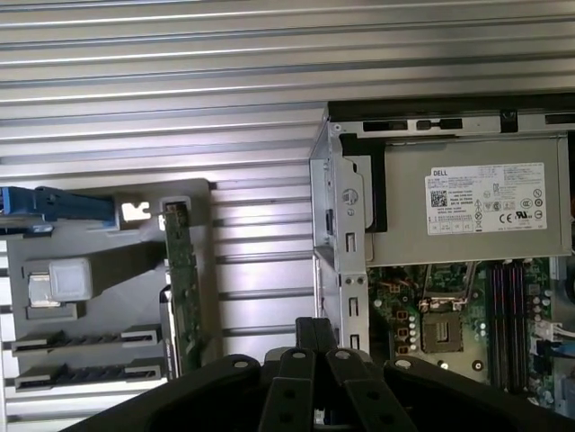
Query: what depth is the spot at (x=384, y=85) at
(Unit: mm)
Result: 376
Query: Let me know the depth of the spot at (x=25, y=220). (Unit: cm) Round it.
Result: 26
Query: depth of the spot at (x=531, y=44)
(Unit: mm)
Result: 376
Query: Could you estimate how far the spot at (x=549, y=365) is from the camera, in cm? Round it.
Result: 37
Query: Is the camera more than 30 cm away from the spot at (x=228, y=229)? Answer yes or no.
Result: Yes.
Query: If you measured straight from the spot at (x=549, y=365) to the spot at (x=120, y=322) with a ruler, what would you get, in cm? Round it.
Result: 45
